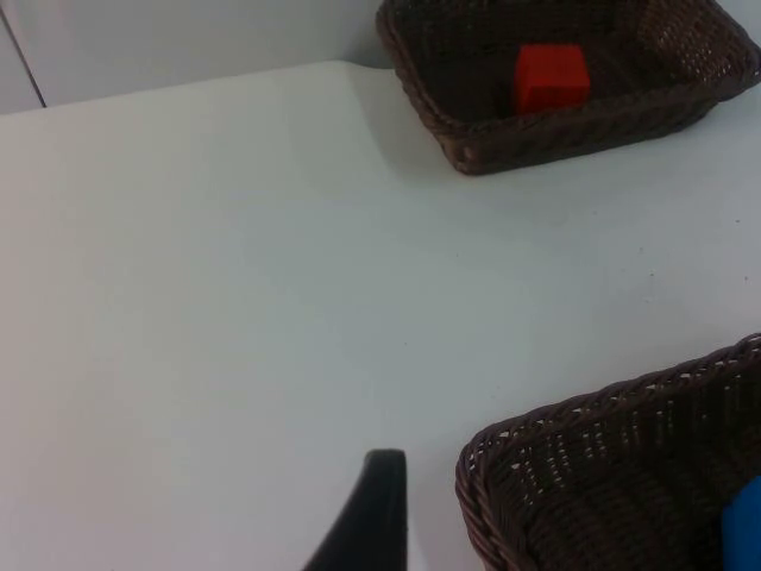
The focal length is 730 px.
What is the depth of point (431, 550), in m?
0.424
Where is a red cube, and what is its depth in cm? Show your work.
Pixel: (549, 77)
Endpoints: (514, 79), (587, 76)
Span in the image = sqrt((587 - 514)^2 + (79 - 76)^2) = 73 px
Actual span ≈ 5.8 cm
Depth = focal length * actual span / span in the image = 730 * 5.8 / 73 = 58.0 cm
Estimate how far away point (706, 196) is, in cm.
59.7
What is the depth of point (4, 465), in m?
0.455
